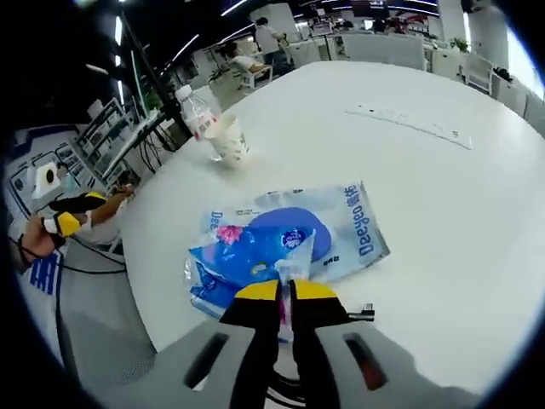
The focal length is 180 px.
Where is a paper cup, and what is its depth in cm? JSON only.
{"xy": [224, 134], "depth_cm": 26.3}
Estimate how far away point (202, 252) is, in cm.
17.4
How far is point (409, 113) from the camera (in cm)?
28.3
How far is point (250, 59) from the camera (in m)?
1.947
